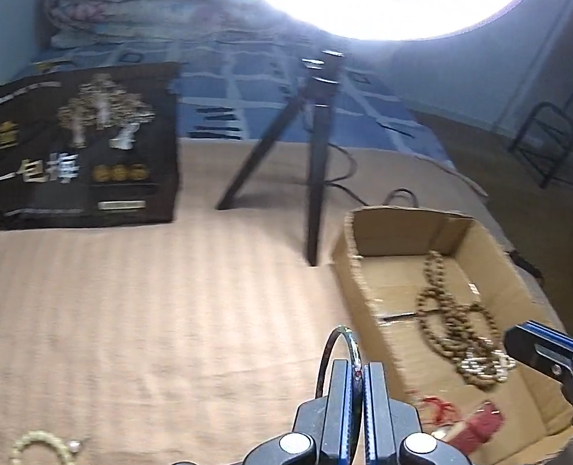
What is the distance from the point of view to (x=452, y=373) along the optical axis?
282 mm

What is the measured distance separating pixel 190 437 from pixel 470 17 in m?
0.389

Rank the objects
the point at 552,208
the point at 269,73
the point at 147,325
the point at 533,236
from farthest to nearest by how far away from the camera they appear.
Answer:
the point at 552,208 → the point at 533,236 → the point at 269,73 → the point at 147,325

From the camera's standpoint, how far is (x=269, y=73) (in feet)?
2.574

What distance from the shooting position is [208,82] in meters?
0.689

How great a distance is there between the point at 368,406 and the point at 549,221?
1.595 m

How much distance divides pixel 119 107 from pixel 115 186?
0.252ft

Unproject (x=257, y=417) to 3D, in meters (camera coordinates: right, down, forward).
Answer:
(-0.025, 0.131, 0.237)

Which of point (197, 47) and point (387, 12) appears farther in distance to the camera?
point (197, 47)

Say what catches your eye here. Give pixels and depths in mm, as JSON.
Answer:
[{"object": "bed", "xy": [117, 320], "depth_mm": 275}]

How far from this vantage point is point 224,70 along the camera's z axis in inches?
29.72

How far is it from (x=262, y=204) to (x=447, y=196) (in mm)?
292

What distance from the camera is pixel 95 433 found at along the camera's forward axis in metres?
0.204

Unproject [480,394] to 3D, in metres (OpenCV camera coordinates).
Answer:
(0.171, 0.144, 0.267)

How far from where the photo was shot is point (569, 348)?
0.130m

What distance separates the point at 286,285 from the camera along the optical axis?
0.335m

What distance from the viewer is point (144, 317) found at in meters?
0.283

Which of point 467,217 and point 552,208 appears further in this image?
point 552,208
